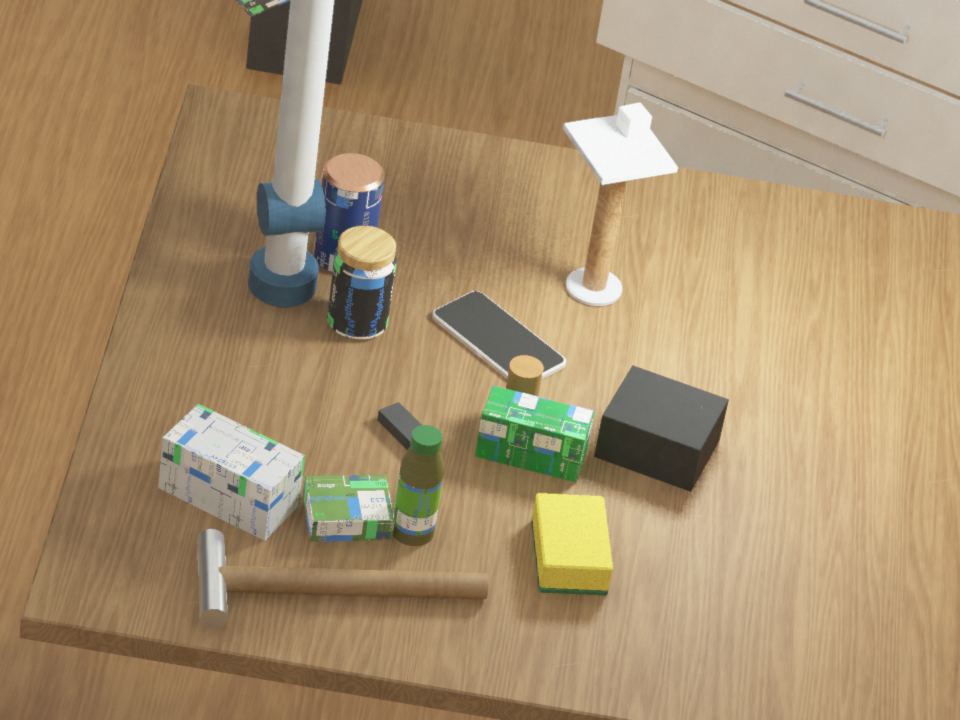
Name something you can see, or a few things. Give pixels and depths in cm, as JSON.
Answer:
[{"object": "jar", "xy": [362, 283], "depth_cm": 359.3}, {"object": "box", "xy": [661, 428], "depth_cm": 351.2}]

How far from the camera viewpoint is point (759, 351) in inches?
146.40

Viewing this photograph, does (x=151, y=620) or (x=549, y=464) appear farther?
(x=549, y=464)

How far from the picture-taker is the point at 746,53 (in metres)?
4.805

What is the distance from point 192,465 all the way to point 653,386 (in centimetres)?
49.8

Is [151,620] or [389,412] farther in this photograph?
[389,412]

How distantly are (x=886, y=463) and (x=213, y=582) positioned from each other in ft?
2.459

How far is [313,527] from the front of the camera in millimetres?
3393

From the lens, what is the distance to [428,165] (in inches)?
153.49

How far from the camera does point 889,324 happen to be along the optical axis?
12.407ft

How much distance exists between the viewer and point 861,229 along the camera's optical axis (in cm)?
390.7

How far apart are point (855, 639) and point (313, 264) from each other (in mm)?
724

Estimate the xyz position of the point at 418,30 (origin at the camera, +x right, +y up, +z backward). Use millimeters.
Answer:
(-103, 550, -5749)

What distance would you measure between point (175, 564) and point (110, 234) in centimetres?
193.8

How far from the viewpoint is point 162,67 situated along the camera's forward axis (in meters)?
5.582

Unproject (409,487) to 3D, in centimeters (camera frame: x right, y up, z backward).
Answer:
(-6.9, -12.5, -337.3)

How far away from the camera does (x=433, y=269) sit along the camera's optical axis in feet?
12.326
